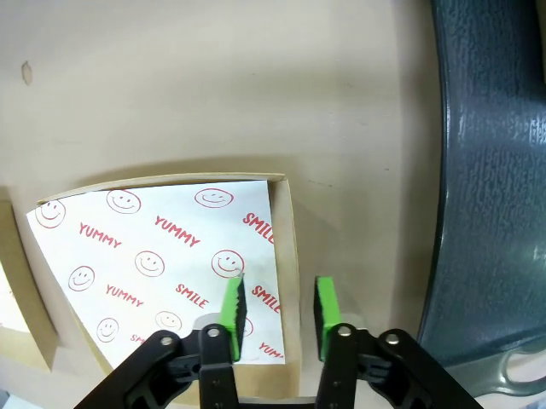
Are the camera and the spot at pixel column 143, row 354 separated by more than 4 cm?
Yes.
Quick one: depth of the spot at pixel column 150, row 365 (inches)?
About 3.1 in.
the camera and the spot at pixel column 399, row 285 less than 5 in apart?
No.
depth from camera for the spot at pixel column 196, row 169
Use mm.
About 152 mm.
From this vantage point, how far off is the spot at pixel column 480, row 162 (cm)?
About 13.5 cm.
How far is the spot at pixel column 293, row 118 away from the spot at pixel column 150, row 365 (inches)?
About 4.7 in.
